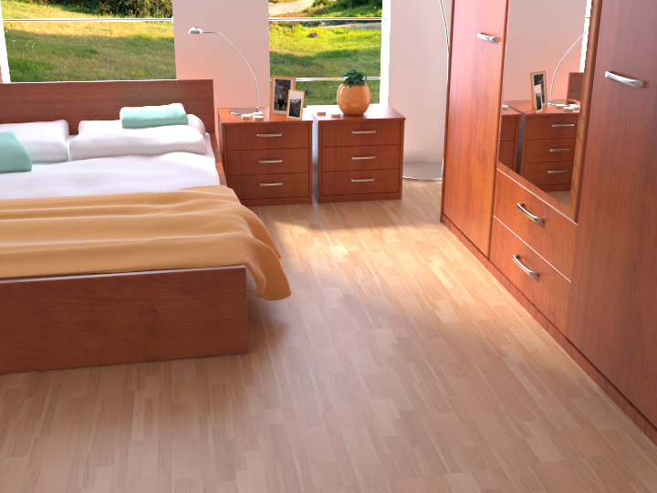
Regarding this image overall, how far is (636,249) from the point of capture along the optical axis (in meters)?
2.15

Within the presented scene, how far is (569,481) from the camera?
198cm

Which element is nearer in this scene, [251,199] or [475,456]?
[475,456]

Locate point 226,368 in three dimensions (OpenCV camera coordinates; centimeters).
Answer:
(-31, 37, 251)

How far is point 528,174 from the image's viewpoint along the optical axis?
2.80 m

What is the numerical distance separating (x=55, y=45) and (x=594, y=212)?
4976 millimetres

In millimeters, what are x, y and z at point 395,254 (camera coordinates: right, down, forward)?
(285, 33, 3422)

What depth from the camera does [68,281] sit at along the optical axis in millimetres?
2411

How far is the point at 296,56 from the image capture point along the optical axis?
6.45m

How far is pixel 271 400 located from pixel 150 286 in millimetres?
509

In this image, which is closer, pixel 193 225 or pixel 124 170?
pixel 193 225

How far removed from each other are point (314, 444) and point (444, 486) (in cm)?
37

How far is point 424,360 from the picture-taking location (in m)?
2.56

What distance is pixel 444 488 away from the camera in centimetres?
196

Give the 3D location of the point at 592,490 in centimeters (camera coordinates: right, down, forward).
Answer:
(64, 59, 195)

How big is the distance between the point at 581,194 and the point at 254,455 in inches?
48.5

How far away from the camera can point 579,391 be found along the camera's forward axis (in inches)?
93.8

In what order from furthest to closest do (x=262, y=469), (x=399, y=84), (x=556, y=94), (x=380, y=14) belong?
(x=380, y=14) > (x=399, y=84) > (x=556, y=94) > (x=262, y=469)

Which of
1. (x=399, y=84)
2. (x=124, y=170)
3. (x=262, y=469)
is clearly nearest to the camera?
(x=262, y=469)

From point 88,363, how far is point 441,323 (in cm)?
117

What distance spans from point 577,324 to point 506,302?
463 millimetres

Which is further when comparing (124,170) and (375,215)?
(375,215)

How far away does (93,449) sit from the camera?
2.11 metres
